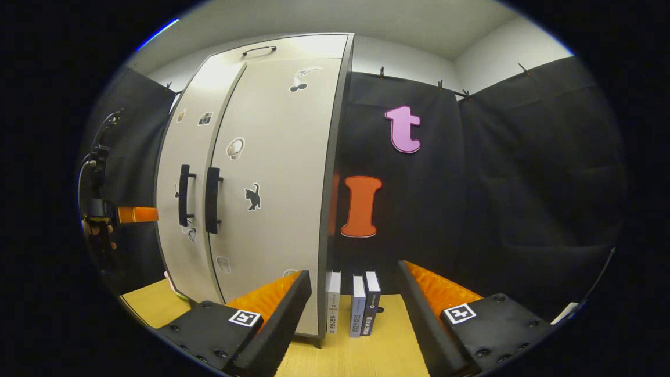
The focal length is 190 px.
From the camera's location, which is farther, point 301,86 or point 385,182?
point 385,182

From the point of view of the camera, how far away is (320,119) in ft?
1.208

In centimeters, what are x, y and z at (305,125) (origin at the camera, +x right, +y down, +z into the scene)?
(-6.4, -14.8, 36.6)

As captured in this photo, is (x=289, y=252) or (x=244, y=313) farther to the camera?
(x=289, y=252)

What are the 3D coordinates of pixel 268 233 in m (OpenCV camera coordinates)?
(-0.140, 0.105, 0.362)

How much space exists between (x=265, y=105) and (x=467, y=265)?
1194mm

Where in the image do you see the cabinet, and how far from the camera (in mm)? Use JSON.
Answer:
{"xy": [268, 167], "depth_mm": 359}

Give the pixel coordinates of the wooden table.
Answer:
[360,359]

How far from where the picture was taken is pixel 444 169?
871mm

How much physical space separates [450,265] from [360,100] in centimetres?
118.3

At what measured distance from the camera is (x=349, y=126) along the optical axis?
887 mm

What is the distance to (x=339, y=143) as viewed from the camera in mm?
403

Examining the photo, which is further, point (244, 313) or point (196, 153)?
point (196, 153)

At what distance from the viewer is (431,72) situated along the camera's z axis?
4.499ft

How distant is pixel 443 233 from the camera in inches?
33.48

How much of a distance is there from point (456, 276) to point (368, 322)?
671 millimetres

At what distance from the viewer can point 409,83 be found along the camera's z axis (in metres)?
0.919

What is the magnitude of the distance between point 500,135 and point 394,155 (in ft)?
2.072

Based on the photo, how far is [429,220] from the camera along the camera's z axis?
85.9cm
